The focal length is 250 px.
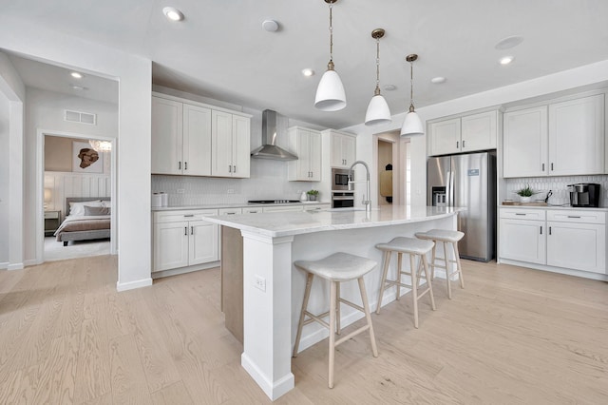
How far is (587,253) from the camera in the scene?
3.14 meters

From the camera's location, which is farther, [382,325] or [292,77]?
[292,77]

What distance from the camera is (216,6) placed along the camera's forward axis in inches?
83.4

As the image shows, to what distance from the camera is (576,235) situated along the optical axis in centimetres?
321

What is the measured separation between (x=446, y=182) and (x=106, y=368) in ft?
15.3

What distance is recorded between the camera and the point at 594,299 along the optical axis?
8.27 ft

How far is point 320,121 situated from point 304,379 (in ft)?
16.5

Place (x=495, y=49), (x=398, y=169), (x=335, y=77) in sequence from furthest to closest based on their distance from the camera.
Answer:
(x=398, y=169)
(x=495, y=49)
(x=335, y=77)

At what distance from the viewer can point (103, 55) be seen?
2.70m

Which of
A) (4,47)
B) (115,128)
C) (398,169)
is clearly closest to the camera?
(4,47)

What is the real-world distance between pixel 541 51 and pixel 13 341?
546cm

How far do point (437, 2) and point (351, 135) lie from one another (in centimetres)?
363

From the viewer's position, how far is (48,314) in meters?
2.22

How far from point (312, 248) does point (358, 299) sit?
0.75 m

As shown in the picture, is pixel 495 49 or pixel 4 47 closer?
pixel 4 47

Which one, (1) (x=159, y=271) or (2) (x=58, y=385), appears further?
(1) (x=159, y=271)

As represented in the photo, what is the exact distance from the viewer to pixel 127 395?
131 centimetres

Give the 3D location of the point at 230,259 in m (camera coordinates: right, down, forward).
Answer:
(-0.52, 0.40, 1.81)

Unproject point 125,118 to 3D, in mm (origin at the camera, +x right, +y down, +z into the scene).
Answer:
(-1962, -926, 2807)

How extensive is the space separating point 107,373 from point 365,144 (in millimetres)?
5399

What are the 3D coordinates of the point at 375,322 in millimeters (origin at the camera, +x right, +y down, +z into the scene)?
(581, 974, 2064)

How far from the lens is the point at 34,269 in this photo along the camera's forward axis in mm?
3492

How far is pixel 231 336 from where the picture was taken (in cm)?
188
